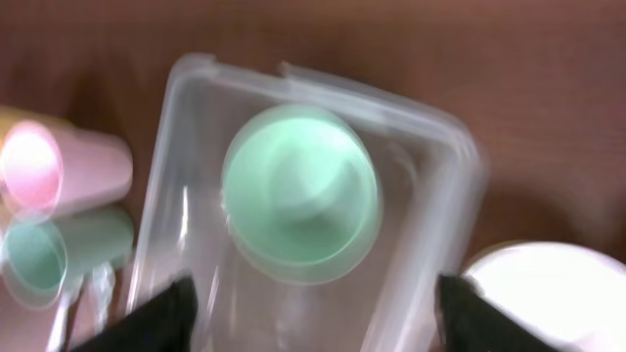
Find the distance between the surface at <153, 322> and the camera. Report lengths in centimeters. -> 6.7
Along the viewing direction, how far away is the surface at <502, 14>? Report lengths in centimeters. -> 22.0
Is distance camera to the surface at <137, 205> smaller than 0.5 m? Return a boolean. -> True
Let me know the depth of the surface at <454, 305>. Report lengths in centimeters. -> 7.9
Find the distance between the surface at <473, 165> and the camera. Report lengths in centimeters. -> 23.3
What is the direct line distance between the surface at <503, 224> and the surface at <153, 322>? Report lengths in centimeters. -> 23.8
